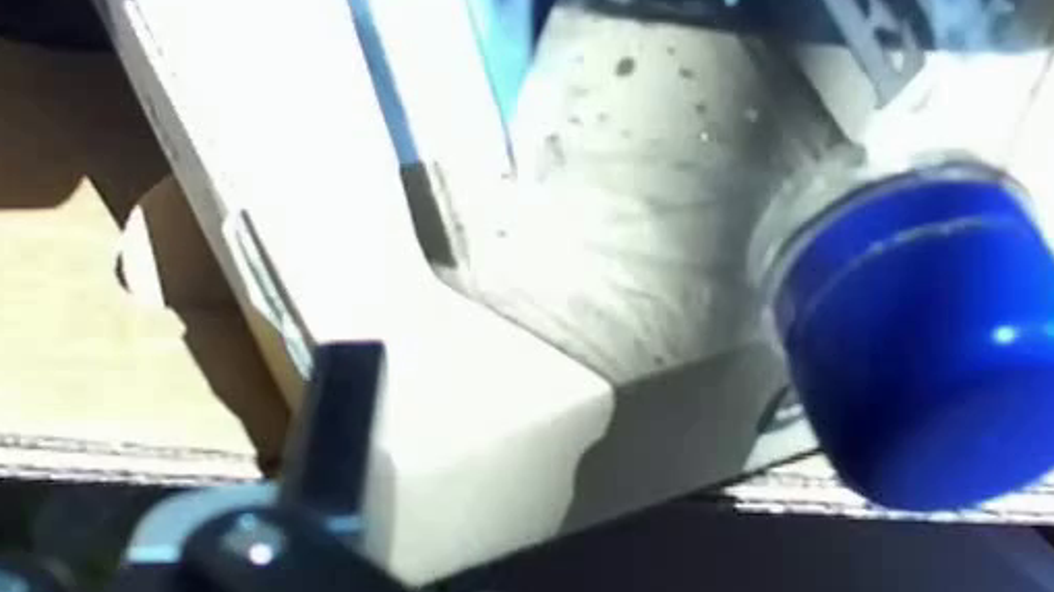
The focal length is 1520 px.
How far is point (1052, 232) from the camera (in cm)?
22.7
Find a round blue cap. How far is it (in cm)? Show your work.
Position in the image: (955, 361)
Opposite edges: (849, 200), (1025, 486)
Span in pixels = sqrt((1025 - 849)**2 + (486 - 200)**2) = 336 px
Physical span ~ 3.2 cm
Distance from the camera = focal length * physical span / span in pixels = 1520 * 3.2 / 336 = 14.5 cm
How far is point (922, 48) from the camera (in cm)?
15.9
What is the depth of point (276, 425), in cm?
21.9
